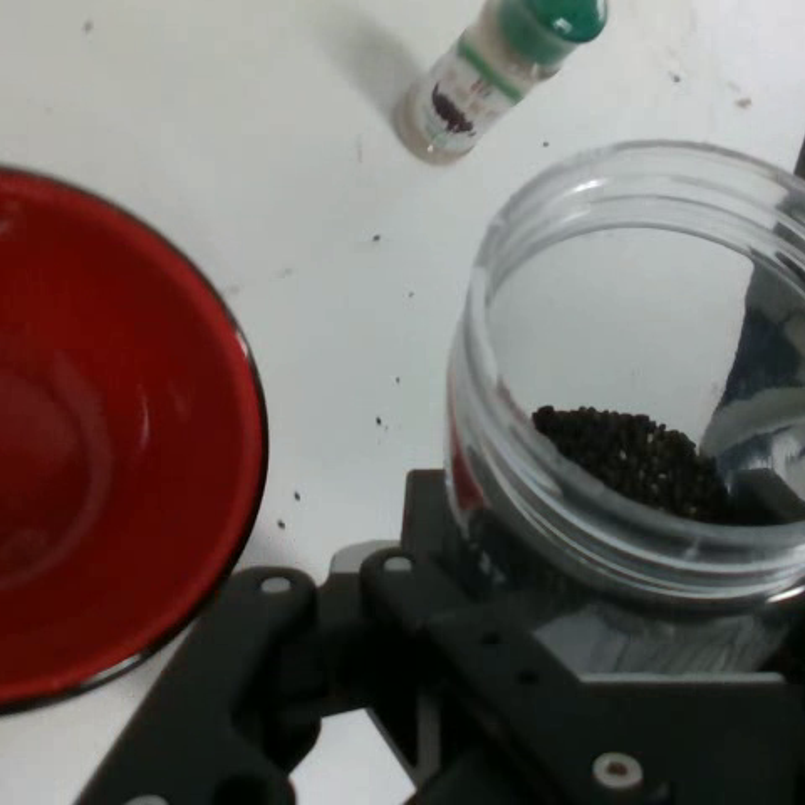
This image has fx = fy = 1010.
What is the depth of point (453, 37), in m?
0.475
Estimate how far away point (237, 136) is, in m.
0.406
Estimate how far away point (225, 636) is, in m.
0.127
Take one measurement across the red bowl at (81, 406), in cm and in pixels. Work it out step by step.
Actual size ≈ 14.4 cm
Opposite edges: (79, 190), (79, 690)
Size in pixels = 690 - 190 = 500 px
